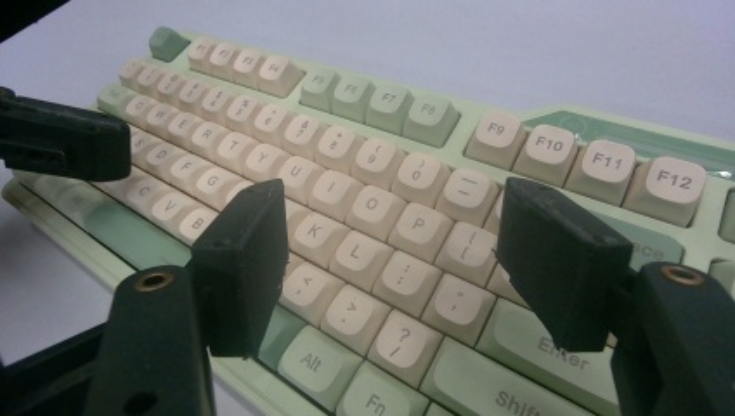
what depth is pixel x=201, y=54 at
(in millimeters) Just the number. 207
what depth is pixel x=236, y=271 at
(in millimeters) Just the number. 70
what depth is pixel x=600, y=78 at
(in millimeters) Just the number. 196
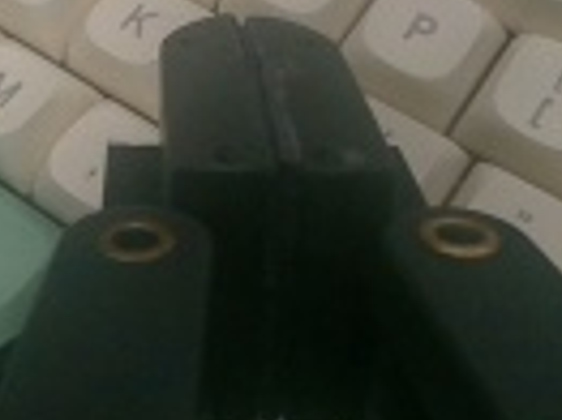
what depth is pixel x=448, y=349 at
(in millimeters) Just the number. 65
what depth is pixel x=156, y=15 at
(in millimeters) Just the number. 127
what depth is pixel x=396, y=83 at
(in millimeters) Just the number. 123
